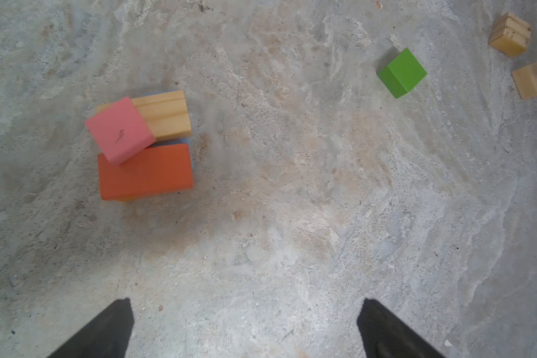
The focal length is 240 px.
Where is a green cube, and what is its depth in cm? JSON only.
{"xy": [401, 72], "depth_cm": 22.4}
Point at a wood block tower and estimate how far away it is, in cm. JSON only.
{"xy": [143, 151], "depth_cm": 16.8}
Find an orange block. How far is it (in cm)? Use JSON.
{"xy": [151, 173], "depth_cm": 16.7}
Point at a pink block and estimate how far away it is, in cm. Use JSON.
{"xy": [118, 131], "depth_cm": 15.4}
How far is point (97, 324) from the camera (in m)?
0.08
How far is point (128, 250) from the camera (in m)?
0.19
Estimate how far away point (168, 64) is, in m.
0.21
